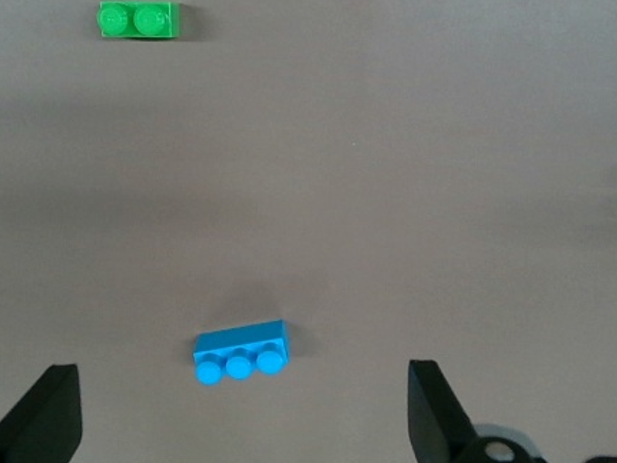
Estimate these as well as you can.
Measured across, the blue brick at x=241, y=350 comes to 5 centimeters.
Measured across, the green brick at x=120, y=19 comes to 3 centimeters.
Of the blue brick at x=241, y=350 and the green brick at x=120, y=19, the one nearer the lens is the green brick.
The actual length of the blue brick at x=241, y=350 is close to 10 centimeters.
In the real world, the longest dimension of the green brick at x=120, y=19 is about 7 centimeters.
